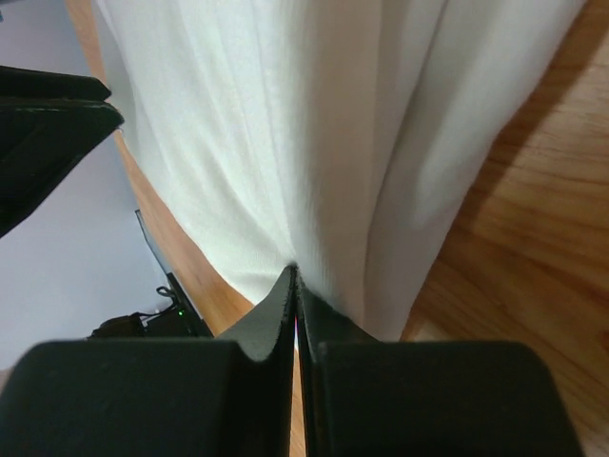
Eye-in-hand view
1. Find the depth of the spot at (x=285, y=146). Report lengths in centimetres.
Close to 9.4 cm.
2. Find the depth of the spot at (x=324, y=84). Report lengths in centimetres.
Close to 8.1 cm.
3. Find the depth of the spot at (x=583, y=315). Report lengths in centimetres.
Close to 6.8 cm.
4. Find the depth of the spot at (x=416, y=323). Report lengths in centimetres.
Close to 11.2 cm.
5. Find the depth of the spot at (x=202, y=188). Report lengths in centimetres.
Close to 18.1 cm.
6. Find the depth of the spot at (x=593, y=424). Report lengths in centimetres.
Close to 7.4 cm.
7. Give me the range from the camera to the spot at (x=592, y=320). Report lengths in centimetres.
Around 6.7 cm.
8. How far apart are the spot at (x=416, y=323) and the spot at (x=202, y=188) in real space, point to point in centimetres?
Just about 11.9 cm.
